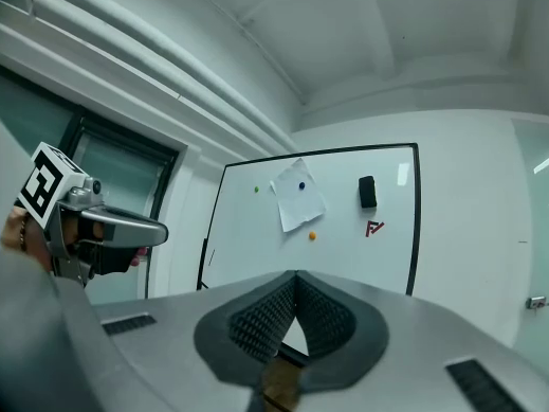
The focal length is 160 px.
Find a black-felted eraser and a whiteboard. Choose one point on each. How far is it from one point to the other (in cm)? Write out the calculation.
Black-felted eraser: pixel (367, 184), depth ≈ 53.4 cm
Whiteboard: pixel (246, 243), depth ≈ 81.4 cm
Difference in the image plane ≈ 59.7 cm
Depth difference = 81.4 − 53.4 = 28.0 cm
Straight-line distance = √(difference in the image plane² + depth difference²) = √(59.7² + 28.0²) = 65.9 cm
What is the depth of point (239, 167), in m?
1.06
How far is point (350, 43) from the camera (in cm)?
143.1
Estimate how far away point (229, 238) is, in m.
0.91
